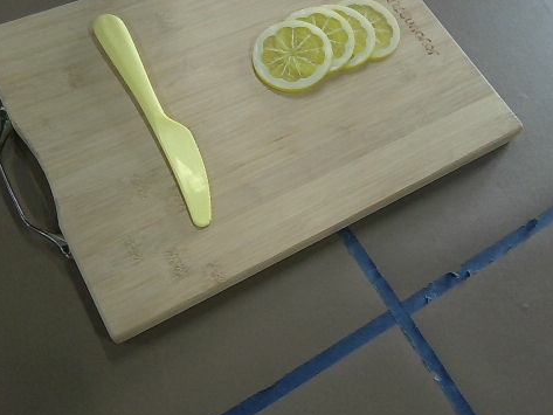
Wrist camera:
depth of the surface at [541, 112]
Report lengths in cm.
About 44.3 centimeters.
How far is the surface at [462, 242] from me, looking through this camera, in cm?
Depth: 38.4 centimeters.
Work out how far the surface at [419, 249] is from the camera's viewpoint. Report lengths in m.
The camera is 0.377 meters from the surface at [419, 249].
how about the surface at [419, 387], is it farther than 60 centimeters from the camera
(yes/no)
No
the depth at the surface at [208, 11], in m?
I'd estimate 0.410 meters.
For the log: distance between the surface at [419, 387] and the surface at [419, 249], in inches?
It's about 3.6 inches.
